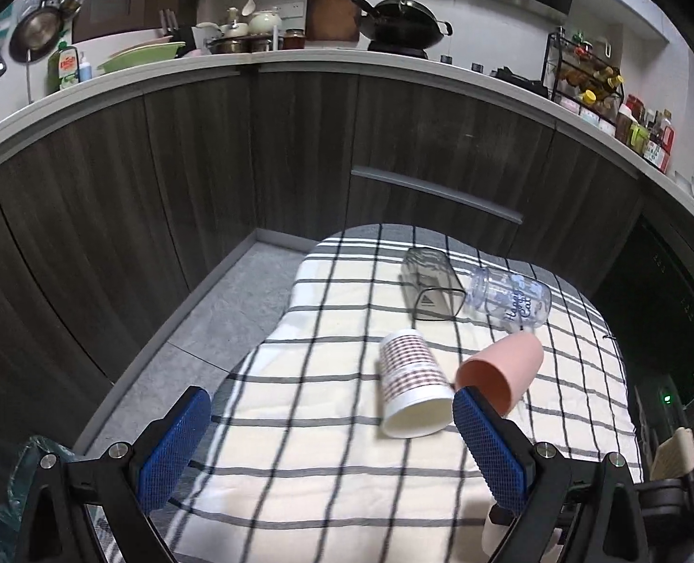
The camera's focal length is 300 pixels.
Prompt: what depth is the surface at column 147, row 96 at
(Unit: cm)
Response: The camera is 47.2 centimeters from the surface at column 147, row 96.

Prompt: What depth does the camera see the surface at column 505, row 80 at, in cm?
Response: It's about 72.6 centimeters away.

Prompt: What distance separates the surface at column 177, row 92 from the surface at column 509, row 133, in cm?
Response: Just about 91.6 centimeters.

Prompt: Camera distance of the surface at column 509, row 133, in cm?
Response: The surface at column 509, row 133 sits about 68.8 centimeters away.

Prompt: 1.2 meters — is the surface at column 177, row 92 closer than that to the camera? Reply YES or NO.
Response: YES

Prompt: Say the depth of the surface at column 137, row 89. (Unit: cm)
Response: 43.2 centimeters or so.

